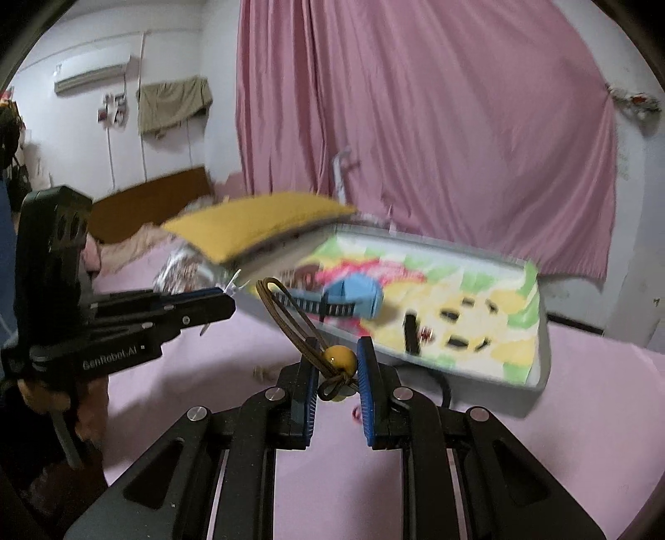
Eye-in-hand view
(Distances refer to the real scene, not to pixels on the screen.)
distance from point (257, 176) to point (139, 224) is roughly 3.9 feet
The front-to-back separation from point (534, 206) back to point (221, 200) is 5.0 feet.
The direct distance between point (328, 90) and point (534, 206) works out to 4.2 feet.
